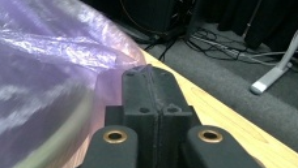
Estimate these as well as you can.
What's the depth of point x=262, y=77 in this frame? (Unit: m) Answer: 1.7 meters.
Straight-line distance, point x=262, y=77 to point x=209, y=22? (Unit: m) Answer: 0.7 meters.
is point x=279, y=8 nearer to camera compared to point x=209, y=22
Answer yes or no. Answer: Yes.
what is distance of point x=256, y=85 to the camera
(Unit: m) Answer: 1.7 meters.
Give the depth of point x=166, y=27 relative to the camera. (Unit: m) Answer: 1.7 meters.
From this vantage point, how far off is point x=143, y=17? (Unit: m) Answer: 1.7 meters.
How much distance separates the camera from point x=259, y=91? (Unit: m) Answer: 1.6 meters.
